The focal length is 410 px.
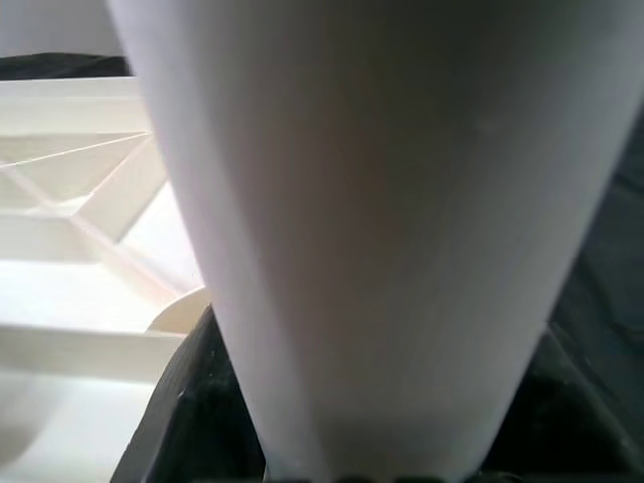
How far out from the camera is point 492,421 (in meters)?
0.061

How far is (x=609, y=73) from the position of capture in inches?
1.62

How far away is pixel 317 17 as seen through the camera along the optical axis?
3.6 centimetres

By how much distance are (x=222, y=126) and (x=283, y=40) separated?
0.011 metres

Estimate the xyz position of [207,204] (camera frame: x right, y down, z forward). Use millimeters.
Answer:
(-14, -4, 50)

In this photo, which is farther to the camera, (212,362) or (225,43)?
(212,362)

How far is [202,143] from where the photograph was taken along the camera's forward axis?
4.5 cm

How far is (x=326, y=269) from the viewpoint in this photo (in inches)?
1.97

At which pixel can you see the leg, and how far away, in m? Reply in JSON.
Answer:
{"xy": [373, 230], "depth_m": 0.047}

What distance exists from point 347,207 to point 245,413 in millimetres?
39

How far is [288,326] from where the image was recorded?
0.056 meters

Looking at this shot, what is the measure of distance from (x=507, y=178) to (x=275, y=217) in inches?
1.04

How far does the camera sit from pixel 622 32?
38 millimetres

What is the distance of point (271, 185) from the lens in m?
0.045

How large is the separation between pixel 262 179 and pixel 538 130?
0.030 m

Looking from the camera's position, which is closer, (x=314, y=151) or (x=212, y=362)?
(x=314, y=151)

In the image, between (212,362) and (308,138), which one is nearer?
(308,138)

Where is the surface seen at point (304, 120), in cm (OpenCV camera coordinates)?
(-0.2, -1.2, 4.1)
